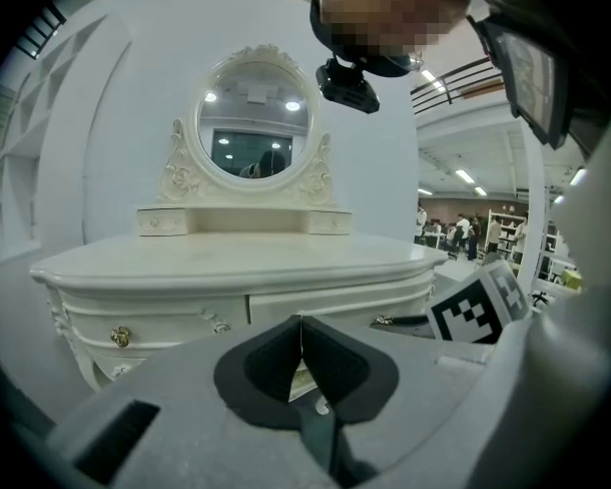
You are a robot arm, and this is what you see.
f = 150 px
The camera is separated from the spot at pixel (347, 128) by 23.7 inches.
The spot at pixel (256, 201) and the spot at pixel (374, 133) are 27.9 inches apart.
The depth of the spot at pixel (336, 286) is 8.4 inches.
